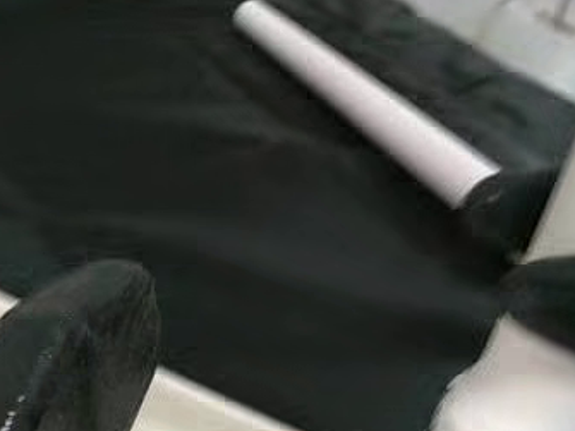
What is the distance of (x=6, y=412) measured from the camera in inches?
2.40

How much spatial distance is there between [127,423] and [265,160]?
34.6cm

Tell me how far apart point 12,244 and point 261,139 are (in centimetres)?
17.4

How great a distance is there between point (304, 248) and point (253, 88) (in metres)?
0.174

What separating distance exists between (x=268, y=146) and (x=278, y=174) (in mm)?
30

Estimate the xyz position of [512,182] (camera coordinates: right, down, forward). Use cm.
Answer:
(7.2, -1.0, 22.1)

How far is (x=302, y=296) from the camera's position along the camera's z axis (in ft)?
1.109

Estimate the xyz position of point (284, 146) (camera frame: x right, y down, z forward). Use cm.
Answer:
(-0.2, -4.4, 44.9)

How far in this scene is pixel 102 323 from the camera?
7.9 cm

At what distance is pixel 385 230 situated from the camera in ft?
1.303

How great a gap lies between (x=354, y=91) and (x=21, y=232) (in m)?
0.245

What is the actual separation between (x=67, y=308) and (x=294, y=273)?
275 millimetres

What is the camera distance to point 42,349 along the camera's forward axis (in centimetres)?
6.9

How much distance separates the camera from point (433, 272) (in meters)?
0.374

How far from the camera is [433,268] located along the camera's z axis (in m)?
0.377

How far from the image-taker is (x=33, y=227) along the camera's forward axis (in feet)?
1.132

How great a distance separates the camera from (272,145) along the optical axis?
17.56 inches

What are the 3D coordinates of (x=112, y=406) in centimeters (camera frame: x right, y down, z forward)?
(-2.1, 2.3, 8.3)
